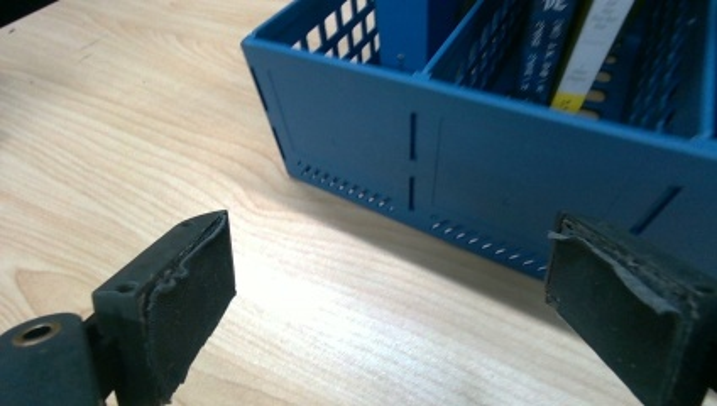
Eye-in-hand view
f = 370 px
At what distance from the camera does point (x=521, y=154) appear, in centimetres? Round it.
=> Around 12 centimetres.
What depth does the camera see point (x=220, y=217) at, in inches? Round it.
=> Around 3 inches.
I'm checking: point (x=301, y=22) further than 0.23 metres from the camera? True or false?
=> False.
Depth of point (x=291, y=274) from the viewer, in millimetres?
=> Around 188 millimetres.
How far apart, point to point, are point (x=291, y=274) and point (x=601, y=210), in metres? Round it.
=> Around 0.14 metres.
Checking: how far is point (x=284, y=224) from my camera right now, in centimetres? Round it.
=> Around 21 centimetres.
